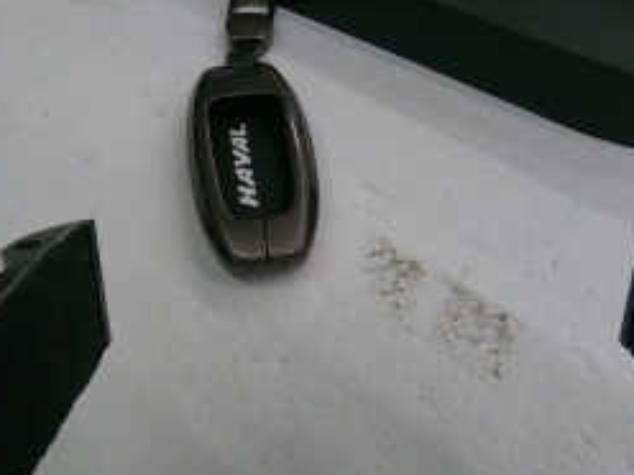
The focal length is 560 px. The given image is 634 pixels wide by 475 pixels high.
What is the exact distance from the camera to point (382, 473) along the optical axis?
0.450 ft

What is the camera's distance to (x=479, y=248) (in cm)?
17.7

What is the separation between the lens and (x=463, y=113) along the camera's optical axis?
8.45 inches

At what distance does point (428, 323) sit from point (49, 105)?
0.162 m

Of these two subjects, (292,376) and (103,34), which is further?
(103,34)

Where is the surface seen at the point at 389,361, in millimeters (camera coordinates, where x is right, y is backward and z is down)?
(20, -154, 34)

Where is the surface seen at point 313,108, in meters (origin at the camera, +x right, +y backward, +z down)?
(-0.002, -0.213, -0.050)

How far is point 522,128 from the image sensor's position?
0.691 feet

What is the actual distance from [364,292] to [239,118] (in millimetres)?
73

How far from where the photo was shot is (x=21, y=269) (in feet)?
0.234

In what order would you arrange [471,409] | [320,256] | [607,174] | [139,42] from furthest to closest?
[139,42] > [607,174] > [320,256] > [471,409]

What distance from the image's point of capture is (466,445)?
142 mm

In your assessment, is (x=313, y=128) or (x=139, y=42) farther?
(x=139, y=42)

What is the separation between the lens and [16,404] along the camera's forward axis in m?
0.068

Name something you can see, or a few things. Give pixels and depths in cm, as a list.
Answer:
- dark car key fob [256,177]: 17.6 cm
- black oval tray [558,80]: 20.1 cm

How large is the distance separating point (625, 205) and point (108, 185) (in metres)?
0.176

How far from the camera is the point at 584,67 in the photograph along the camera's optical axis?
0.632ft

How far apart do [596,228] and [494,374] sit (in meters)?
0.066
